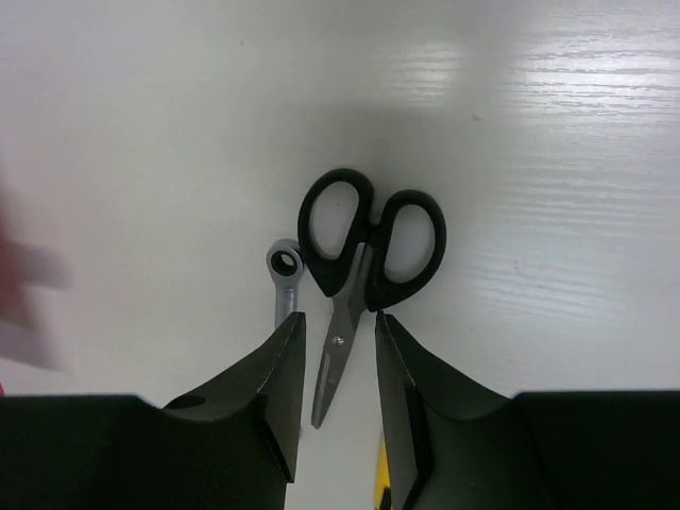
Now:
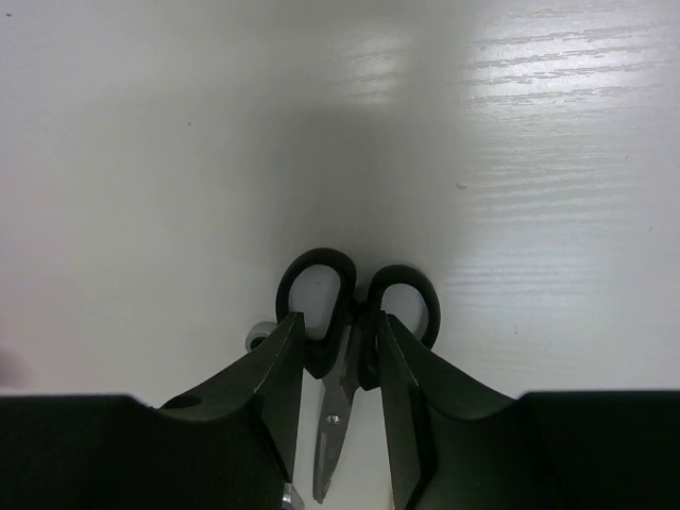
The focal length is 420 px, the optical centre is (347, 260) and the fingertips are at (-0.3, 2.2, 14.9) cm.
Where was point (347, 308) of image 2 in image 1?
[362, 224]
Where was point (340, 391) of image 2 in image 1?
[347, 314]
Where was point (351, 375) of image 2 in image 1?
[359, 297]
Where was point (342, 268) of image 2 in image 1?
[362, 187]
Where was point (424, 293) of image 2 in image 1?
[433, 217]
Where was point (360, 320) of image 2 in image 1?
[373, 238]
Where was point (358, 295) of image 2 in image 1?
[373, 217]
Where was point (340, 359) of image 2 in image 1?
[351, 278]
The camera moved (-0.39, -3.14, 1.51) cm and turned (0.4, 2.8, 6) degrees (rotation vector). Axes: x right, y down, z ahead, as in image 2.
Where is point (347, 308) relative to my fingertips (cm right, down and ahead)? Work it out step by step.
Same point in image 1: (362, 224)
Lens distortion: small
Without the rotation = (362, 224) rotated by (-0.4, -2.8, -6) degrees = (338, 227)
Parallax in y = 227 - 308 = -81 px
Pixels from centre = 227 - 260 = -33 px
Depth = (focal length * move down - pixels from centre * move ahead) / parallax = (420 * (-3.14) - (-33) * 1.51) / (-81) = (-1318.8 - (-49.83)) / (-81) = -1268.97 / (-81) = 15.7 cm
Right of the camera = (x - centre x) * depth / focal length = (347 - 347) * 15.7 / 420 = 0.0 cm
Down from the camera = (y - centre y) * depth / focal length = (308 - 260) * 15.7 / 420 = 1.8 cm
From the fingertips = (right, down, depth) - fingertips = (0.0, 1.8, 15.7) - (-0.3, 2.2, 14.9) = (0.3, -0.4, 0.8) cm
If I closed now, would that point be between the fingertips? maybe
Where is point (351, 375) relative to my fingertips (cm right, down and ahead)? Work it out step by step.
Same point in image 1: (359, 297)
Lens distortion: small
Without the rotation = (359, 297) rotated by (-0.4, -2.8, -6) degrees = (342, 300)
Parallax in y = 300 - 375 = -75 px
Pixels from centre = 300 - 260 = 40 px
Depth = (focal length * move down - pixels from centre * move ahead) / parallax = (420 * (-3.14) - 40 * 1.51) / (-75) = (-1318.8 - 60.4) / (-75) = -1379.2 / (-75) = 18.4 cm
Right of the camera = (x - centre x) * depth / focal length = (351 - 347) * 18.4 / 420 = 0.2 cm
Down from the camera = (y - centre y) * depth / focal length = (375 - 260) * 18.4 / 420 = 5.0 cm
From the fingertips = (right, down, depth) - fingertips = (0.2, 5.0, 18.4) - (-0.3, 2.2, 14.9) = (0.5, 2.8, 3.5) cm
If I closed now, would that point be between the fingertips? no
